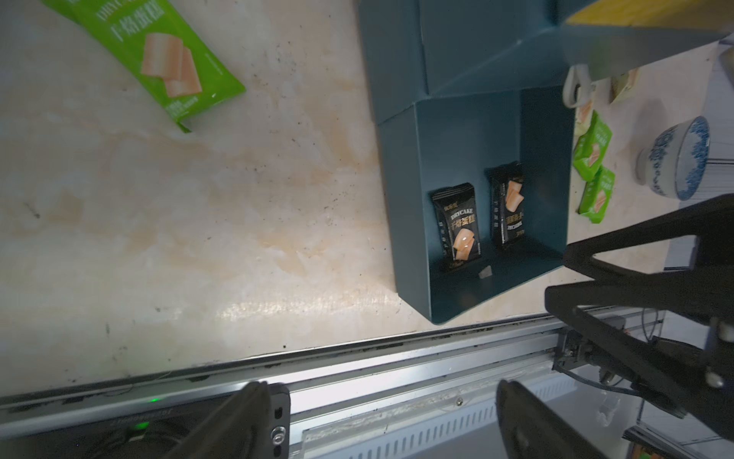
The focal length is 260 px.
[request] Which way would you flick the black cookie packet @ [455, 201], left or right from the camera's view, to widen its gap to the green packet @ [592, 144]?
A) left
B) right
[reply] A) left
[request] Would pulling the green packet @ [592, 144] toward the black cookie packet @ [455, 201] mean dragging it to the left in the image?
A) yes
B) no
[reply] A) yes
